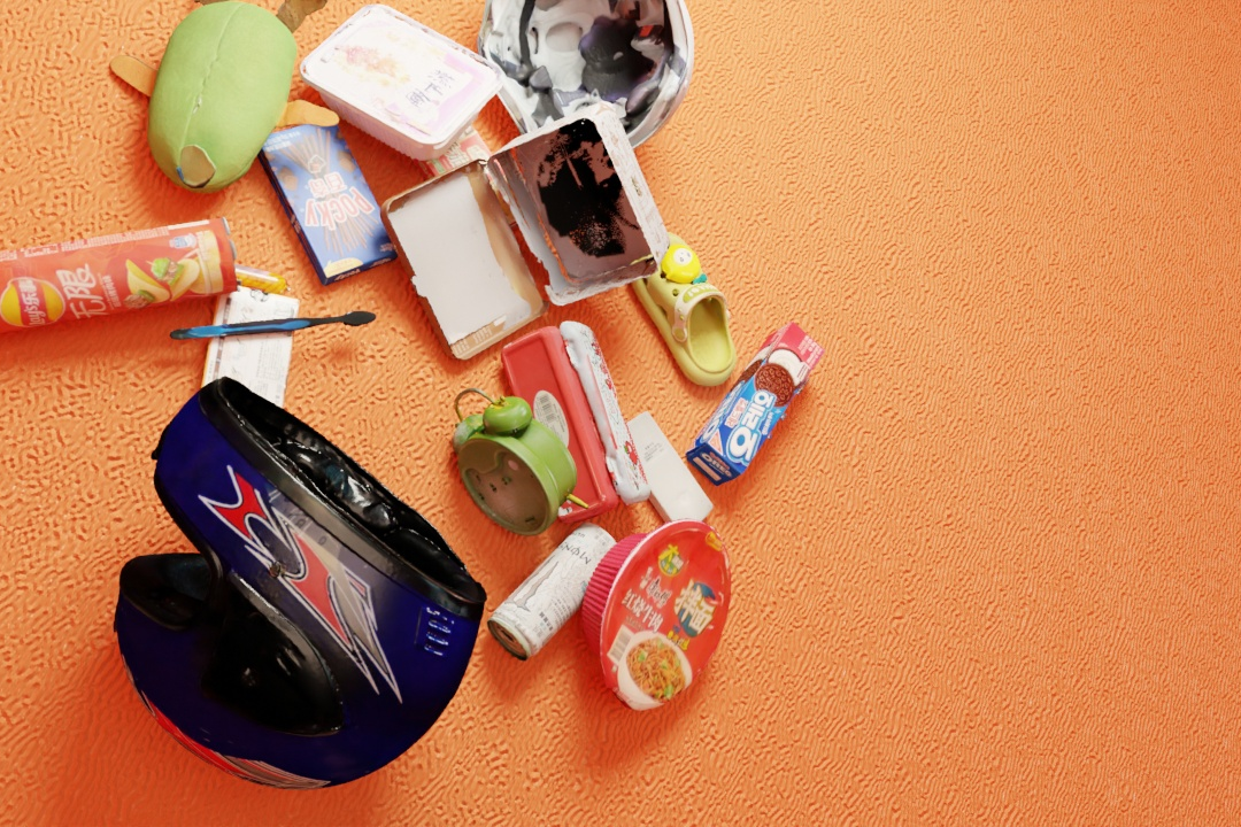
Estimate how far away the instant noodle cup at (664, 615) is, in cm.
105.4
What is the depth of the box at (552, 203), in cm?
108.7
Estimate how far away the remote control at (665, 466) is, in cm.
115.2
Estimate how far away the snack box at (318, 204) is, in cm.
105.8
